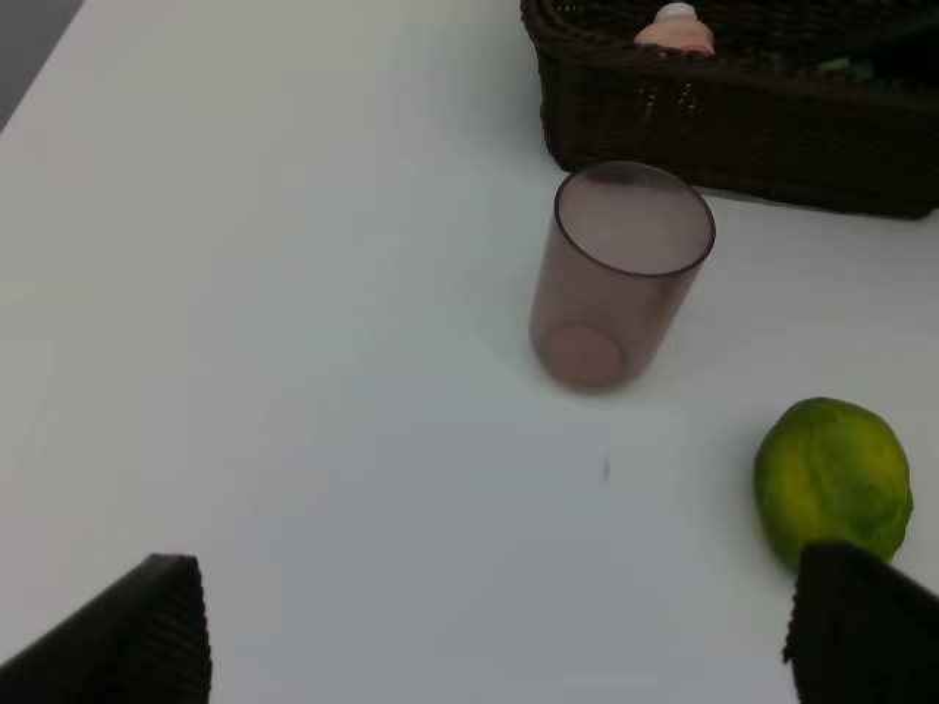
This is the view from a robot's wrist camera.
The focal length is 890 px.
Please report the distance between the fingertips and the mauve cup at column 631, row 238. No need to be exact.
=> Close to 30 cm.
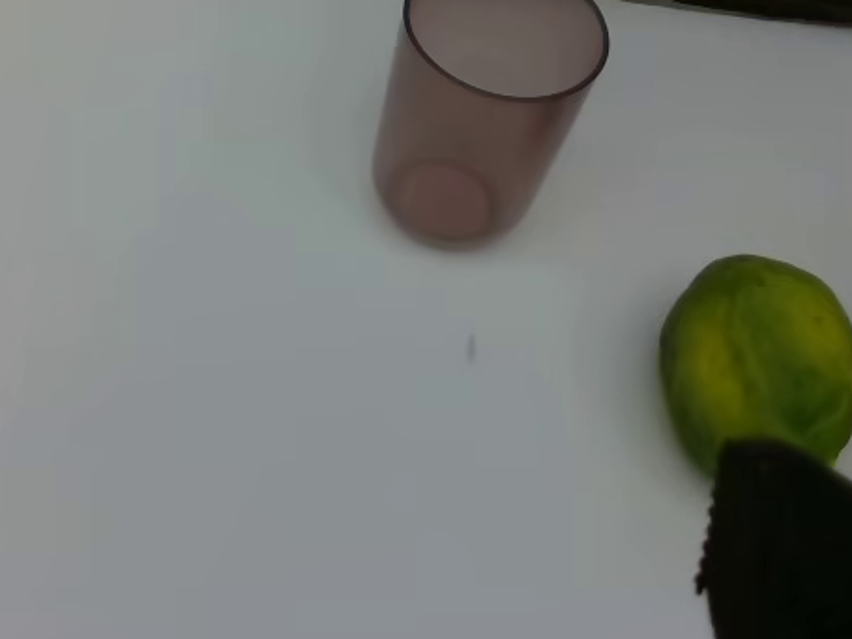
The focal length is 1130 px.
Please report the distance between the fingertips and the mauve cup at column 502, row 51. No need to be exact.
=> Close to 30 cm.
